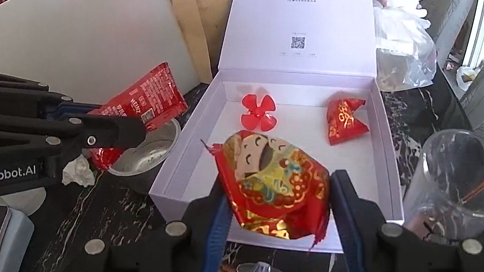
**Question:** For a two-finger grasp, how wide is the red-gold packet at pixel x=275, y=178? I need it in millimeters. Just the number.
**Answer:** 41

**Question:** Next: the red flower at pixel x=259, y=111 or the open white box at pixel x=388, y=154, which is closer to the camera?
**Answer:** open white box

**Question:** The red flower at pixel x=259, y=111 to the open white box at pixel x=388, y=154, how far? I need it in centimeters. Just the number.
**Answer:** 17.3

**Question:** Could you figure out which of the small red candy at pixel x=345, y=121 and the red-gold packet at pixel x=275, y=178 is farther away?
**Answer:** small red candy

